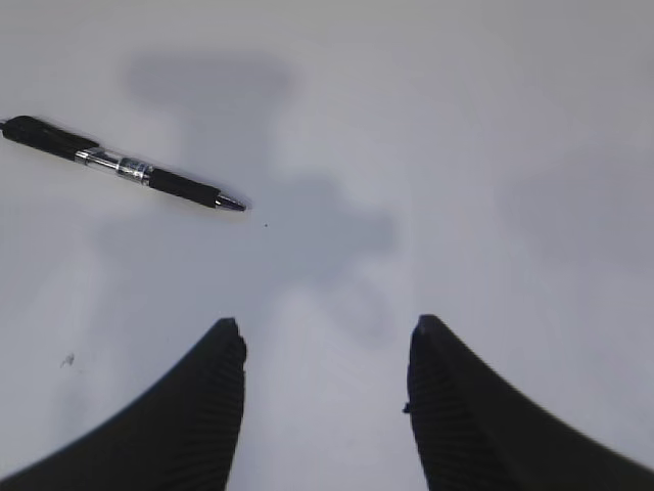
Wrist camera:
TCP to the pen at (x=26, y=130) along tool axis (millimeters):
182
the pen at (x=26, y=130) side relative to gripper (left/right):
left
